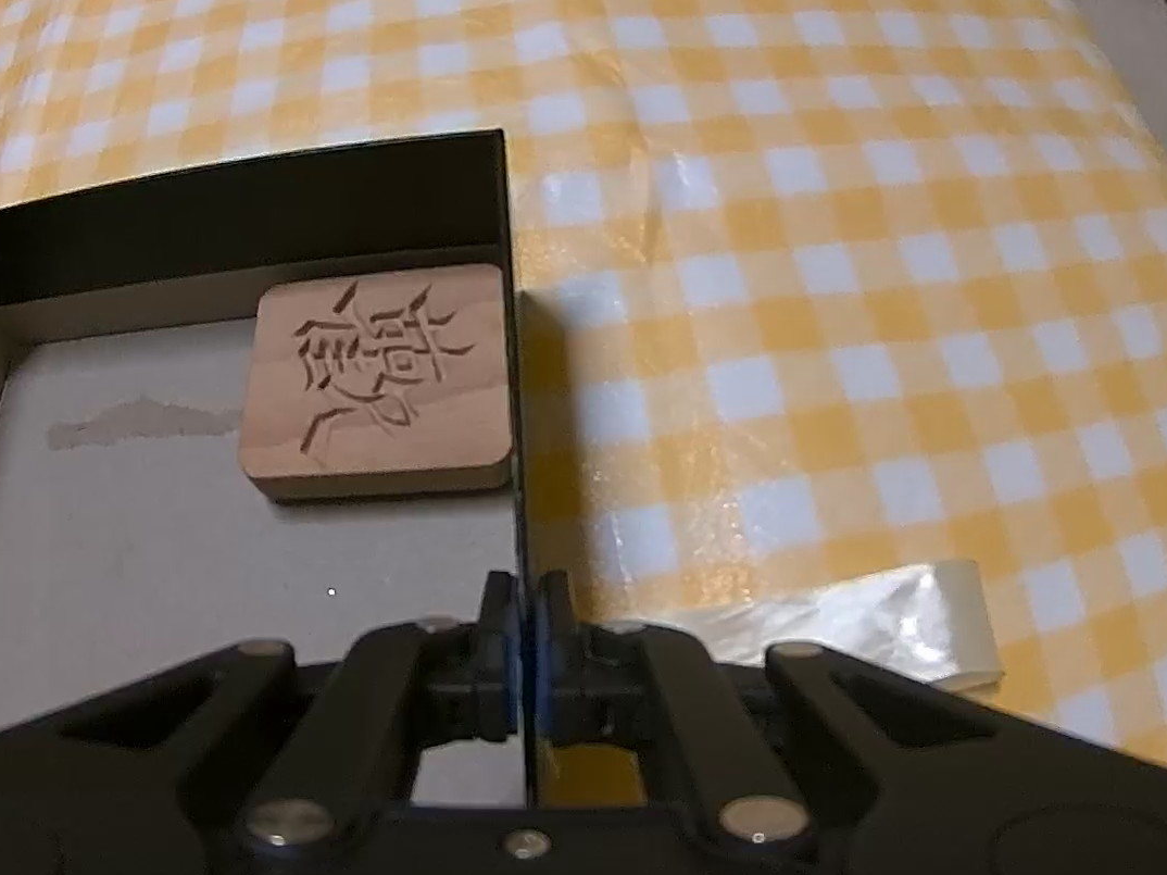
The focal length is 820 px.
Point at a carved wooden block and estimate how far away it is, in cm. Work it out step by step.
Location: (381, 380)
Opposite edges: (244, 390), (512, 376)
Apparent span = √((512 − 244)² + (390 − 376)²) = 268 px
Real span ≈ 7.5 cm
Depth = focal length × real span ÷ apparent span = 820 × 7.5 ÷ 268 = 22.9 cm
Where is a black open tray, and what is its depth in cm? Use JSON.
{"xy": [213, 212], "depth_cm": 21.6}
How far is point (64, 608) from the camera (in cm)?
21.0
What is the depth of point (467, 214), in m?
0.22
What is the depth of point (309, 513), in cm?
22.1
